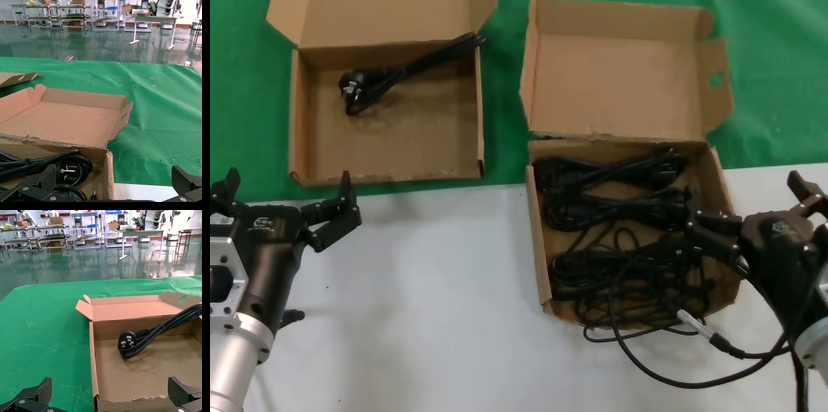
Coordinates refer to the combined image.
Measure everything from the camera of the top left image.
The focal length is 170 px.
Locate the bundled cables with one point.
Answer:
(23,166)

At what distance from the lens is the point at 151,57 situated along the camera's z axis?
9.788 feet

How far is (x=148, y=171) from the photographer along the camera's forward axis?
0.26 metres

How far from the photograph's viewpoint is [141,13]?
9.373 feet

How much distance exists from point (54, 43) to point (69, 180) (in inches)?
160.41

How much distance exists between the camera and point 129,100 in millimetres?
451

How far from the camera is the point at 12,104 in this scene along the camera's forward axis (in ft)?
1.22

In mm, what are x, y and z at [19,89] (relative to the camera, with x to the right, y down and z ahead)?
(-249, -34, 513)

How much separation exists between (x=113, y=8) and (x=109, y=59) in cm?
244.8

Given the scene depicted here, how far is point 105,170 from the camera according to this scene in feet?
0.76

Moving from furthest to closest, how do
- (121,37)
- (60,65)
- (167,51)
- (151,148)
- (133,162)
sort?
1. (121,37)
2. (167,51)
3. (60,65)
4. (151,148)
5. (133,162)

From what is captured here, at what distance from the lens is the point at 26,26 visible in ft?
18.54

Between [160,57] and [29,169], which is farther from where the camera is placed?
[160,57]

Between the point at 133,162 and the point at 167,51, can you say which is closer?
the point at 133,162

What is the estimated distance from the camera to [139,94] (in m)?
0.48

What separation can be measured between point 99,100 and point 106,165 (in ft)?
0.73

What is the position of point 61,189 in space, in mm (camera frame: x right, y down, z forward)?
(-52, 117, 217)

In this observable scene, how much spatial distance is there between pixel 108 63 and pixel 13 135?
1.636 feet
